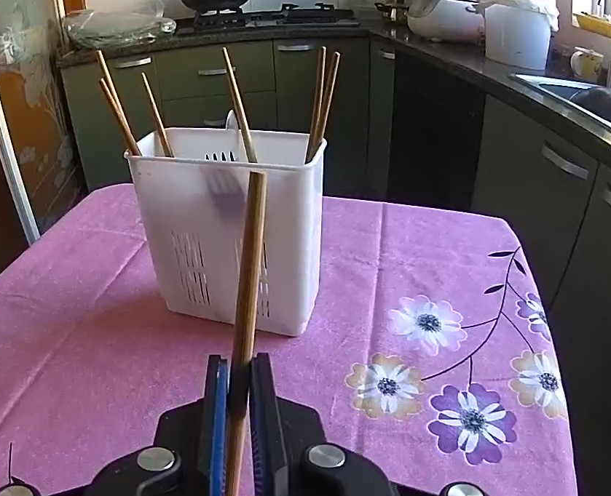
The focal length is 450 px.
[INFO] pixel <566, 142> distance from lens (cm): 73
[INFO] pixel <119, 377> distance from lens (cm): 33
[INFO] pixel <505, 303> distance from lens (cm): 41
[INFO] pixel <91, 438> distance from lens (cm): 28
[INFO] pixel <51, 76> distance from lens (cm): 150
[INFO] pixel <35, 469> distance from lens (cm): 25
